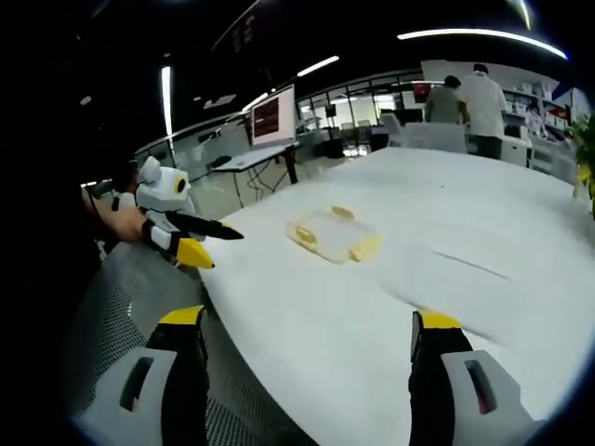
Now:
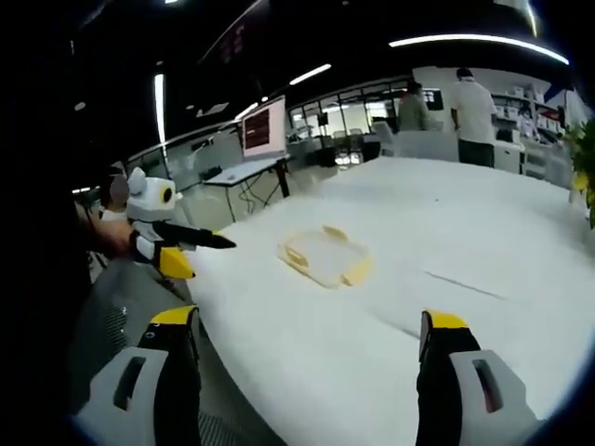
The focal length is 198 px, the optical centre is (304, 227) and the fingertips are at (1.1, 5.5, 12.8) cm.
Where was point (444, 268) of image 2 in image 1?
[449, 248]
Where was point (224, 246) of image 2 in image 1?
[233, 237]
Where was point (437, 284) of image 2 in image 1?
[443, 263]
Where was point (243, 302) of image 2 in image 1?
[251, 280]
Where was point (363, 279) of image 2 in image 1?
[371, 256]
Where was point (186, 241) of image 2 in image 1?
[196, 231]
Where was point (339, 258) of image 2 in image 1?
[347, 236]
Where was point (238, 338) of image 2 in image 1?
[246, 314]
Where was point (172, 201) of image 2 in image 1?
[185, 191]
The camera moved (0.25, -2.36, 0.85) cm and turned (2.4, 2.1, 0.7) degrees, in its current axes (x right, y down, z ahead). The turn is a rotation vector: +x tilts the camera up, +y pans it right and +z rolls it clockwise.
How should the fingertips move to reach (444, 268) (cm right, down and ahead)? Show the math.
In image 1: (449, 248)
Lens distortion: too large to triangulate
Depth by eye ≈ 25.3 cm
Right of the camera ≈ 22.3 cm
Down from the camera ≈ 6.5 cm
Offset = (right, down, depth) - fingertips = (22.3, 6.5, 25.3) - (1.1, 5.5, 12.8) = (21.2, 1.0, 12.5) cm
Would closing now pinch that exact spot? no
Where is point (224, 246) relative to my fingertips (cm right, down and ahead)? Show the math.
In image 1: (233, 237)
Lens distortion: too large to triangulate
Depth by eye ≈ 29.4 cm
Right of the camera ≈ -12.6 cm
Down from the camera ≈ 3.1 cm
Offset = (right, down, depth) - fingertips = (-12.6, 3.1, 29.4) - (1.1, 5.5, 12.8) = (-13.7, -2.4, 16.6) cm
Would closing now pinch that exact spot? no
